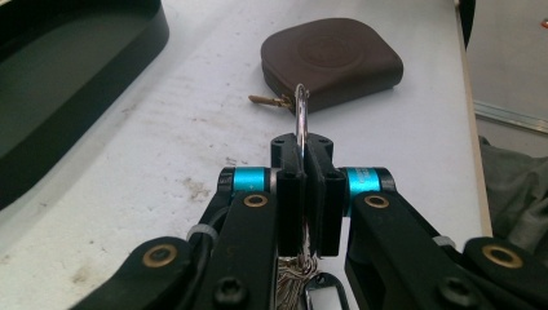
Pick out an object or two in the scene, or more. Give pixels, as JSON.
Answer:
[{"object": "thin silver metal key ring", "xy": [300, 116]}]

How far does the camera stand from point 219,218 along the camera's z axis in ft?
0.25

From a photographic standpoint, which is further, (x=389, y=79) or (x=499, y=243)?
(x=389, y=79)

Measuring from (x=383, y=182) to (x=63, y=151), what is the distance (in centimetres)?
21.5

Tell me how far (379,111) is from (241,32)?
0.17 metres

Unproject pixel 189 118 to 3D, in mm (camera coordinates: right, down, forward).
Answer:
(-67, -29, 222)

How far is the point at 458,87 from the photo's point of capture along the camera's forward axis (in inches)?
9.70

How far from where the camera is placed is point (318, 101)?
0.21m

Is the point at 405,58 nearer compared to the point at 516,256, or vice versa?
the point at 516,256

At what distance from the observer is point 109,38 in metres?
0.29

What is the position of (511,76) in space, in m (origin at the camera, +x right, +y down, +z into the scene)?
(0.989, -0.327, 1.162)

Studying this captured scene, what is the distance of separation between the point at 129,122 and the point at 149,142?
2.9 centimetres

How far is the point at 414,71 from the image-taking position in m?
0.26

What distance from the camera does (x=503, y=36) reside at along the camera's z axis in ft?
4.41

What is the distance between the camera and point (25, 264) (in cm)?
15.5

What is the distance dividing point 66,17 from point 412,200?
0.39 meters

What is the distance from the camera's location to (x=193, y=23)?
0.31m

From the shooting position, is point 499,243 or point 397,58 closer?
point 499,243
